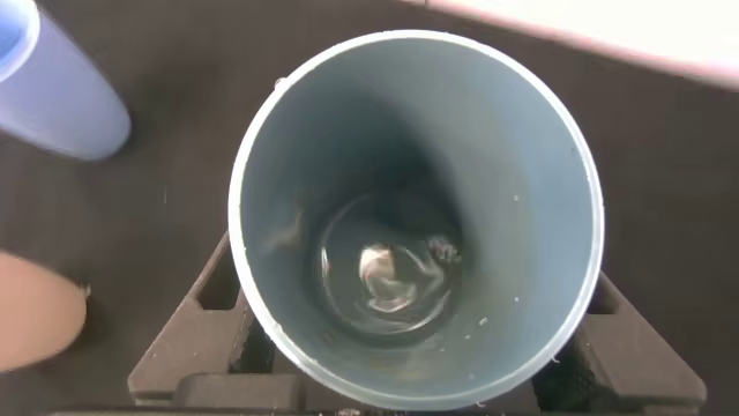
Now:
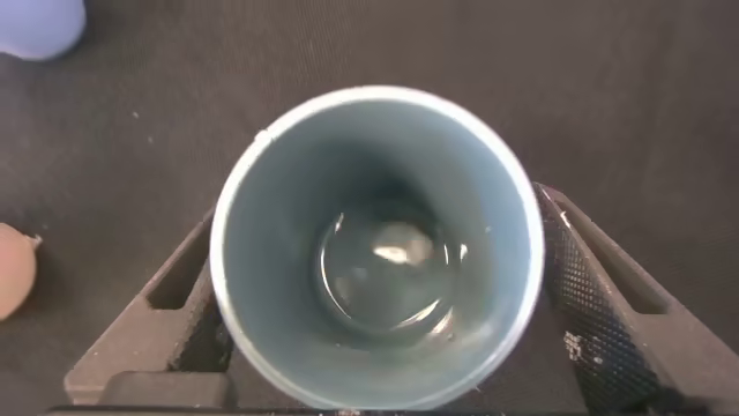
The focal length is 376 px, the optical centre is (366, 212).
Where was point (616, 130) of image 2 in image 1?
hidden
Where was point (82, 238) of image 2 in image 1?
[124, 288]
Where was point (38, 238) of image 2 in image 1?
[89, 289]
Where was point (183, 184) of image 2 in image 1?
[200, 245]
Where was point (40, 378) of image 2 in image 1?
[90, 395]
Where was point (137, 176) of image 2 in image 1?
[167, 240]
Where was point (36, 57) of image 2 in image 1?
[93, 157]
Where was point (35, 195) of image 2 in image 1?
[88, 257]
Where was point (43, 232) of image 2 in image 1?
[94, 284]
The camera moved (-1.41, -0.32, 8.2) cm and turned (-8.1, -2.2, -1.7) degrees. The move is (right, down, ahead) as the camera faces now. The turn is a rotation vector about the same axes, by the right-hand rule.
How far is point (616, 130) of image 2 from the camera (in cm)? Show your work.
Match in image 1: hidden, so can't triangulate
Depth ≈ 18.6 cm
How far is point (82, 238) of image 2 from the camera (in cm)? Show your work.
Match in image 1: (124, 288)
Lens distortion: small
With the camera's turn undone = (124, 288) rotated by (8.1, 2.2, 1.7) degrees = (146, 226)
Disparity in x = 146 - 82 = 64 px
Pixels from centre = 146 - 366 = -220 px
Depth = (focal length * move right - pixels from centre * move ahead) / disparity = (376 * (-1.41) - (-220) * 8.2) / 64 = (-530.16 - (-1804)) / 64 = 1273.84 / 64 = 19.9 cm
